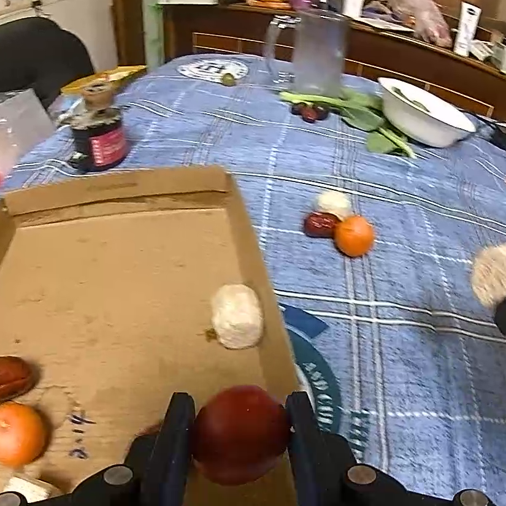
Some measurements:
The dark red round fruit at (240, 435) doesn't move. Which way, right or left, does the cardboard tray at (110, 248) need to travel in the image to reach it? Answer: right
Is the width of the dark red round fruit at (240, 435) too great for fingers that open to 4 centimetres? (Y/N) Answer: N.
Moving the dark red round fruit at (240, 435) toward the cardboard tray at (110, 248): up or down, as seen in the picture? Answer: up
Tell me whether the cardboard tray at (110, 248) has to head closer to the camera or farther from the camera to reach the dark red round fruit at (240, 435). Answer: closer
